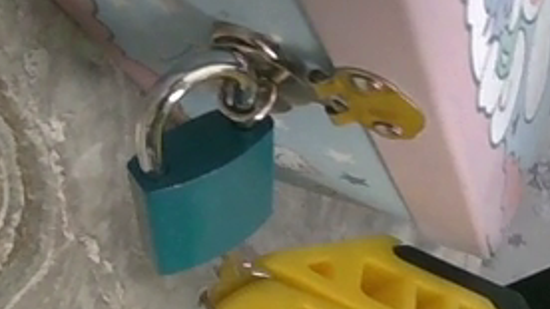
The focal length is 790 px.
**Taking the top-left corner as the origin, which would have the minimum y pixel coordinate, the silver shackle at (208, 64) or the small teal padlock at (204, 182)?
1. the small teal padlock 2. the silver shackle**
2

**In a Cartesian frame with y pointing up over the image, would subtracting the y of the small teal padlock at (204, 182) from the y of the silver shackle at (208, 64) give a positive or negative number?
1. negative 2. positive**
2

